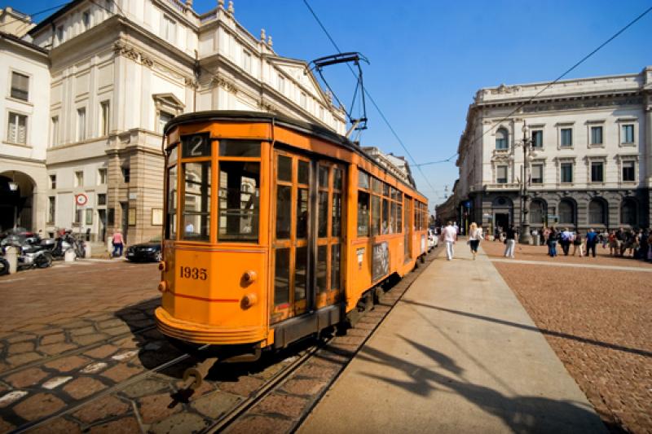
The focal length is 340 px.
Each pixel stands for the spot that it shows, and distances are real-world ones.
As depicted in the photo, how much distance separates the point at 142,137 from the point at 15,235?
8775 millimetres

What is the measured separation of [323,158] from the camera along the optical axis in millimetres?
4156

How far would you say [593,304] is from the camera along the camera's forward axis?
7027 millimetres

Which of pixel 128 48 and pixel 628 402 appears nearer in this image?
pixel 628 402

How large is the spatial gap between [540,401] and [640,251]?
1980 centimetres

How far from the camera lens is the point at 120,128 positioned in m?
21.3

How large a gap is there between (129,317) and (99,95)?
22489 mm

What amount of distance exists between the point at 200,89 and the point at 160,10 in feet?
17.8

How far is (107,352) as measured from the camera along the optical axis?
4.41 m

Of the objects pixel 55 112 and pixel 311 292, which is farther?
pixel 55 112

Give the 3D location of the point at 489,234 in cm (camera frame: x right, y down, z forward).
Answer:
(1898, 208, 3909)

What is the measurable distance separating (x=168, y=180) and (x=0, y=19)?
4128 cm

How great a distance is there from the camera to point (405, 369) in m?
3.83

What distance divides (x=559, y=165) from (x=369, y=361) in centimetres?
4627

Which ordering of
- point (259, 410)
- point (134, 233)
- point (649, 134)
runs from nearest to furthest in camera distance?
point (259, 410) < point (134, 233) < point (649, 134)

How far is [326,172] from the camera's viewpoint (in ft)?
13.9

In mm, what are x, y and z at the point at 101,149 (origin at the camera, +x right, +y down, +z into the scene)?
(-15051, -4535, 22562)

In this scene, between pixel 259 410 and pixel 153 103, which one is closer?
pixel 259 410

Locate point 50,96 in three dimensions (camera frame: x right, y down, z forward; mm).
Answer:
(-21056, -9234, 25766)

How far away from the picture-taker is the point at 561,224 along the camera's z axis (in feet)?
130

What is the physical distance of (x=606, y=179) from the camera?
3894cm

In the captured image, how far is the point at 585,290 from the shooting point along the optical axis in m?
8.45

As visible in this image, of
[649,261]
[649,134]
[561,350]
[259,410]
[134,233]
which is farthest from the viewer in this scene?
[649,134]
